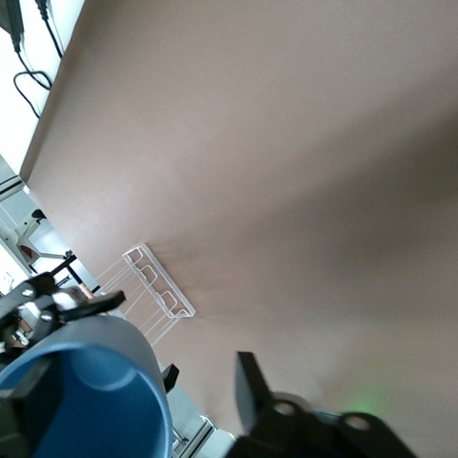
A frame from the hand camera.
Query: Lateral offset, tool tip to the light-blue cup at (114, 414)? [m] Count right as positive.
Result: -0.025
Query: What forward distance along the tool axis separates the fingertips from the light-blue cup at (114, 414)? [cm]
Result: 4.6
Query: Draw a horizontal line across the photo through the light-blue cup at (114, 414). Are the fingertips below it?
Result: no
